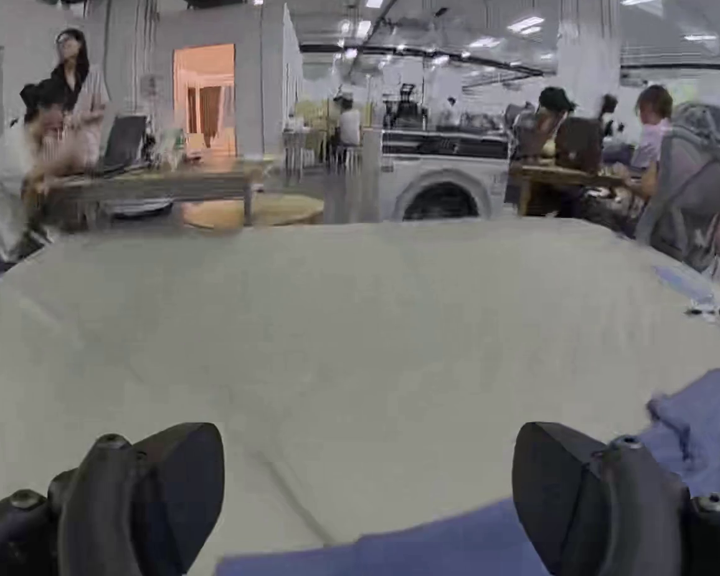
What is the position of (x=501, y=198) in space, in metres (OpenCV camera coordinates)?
(0.638, -0.398, 1.479)

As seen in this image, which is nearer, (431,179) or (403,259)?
(403,259)

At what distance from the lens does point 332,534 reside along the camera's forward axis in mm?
248

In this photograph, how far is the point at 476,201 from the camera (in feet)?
4.838

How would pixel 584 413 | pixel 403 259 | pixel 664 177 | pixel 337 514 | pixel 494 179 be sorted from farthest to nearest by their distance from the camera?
pixel 494 179 → pixel 664 177 → pixel 403 259 → pixel 584 413 → pixel 337 514

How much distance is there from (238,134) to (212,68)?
1.283 m

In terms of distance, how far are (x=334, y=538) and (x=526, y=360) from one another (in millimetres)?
353

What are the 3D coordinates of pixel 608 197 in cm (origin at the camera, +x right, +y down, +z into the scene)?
(119.6, -41.9, 139.9)

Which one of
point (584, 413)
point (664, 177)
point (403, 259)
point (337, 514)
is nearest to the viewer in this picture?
point (337, 514)

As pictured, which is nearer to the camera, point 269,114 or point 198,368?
point 198,368

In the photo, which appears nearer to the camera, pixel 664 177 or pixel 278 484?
pixel 278 484

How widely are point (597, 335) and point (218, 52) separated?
21.276ft

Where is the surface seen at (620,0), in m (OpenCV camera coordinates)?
(5.055, -5.420, 4.005)

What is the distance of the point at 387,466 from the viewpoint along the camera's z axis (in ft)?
1.039

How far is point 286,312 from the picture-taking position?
57.9cm

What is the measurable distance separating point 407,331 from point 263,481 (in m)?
0.315

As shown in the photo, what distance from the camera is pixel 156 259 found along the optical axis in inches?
30.12

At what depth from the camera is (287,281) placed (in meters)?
0.691

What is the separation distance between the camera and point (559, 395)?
15.62 inches

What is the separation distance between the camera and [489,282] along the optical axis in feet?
2.316

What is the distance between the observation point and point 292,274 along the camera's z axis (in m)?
0.719

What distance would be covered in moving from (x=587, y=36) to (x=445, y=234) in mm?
6731

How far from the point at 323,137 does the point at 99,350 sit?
6.124 meters
